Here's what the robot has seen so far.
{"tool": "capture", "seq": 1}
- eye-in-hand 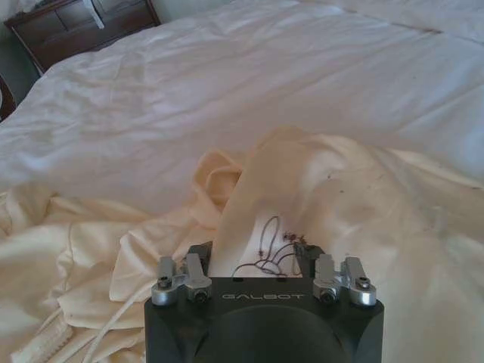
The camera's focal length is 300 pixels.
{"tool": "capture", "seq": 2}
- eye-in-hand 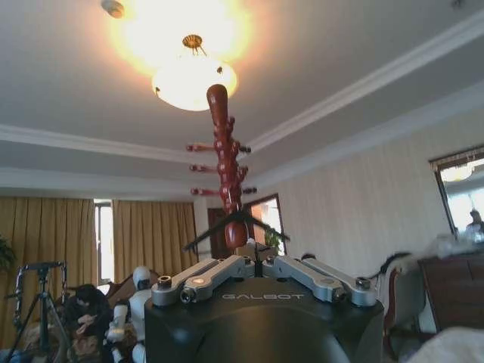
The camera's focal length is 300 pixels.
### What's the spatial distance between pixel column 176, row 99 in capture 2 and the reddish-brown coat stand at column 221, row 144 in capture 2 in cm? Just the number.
107.4

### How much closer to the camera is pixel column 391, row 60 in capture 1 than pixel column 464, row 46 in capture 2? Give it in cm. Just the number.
188.6

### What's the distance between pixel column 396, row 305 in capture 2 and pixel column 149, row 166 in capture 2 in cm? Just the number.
343.3

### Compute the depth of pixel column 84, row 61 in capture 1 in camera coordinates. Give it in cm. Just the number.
131.2

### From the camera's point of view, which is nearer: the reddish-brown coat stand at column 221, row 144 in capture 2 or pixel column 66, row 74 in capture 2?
reddish-brown coat stand at column 221, row 144 in capture 2

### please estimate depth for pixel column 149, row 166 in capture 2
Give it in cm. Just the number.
423.5

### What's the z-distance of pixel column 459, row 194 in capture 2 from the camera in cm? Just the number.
301.8

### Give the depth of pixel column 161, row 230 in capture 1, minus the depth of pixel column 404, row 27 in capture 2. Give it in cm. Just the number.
-192.6

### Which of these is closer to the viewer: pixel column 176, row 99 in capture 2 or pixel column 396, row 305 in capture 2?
pixel column 176, row 99 in capture 2

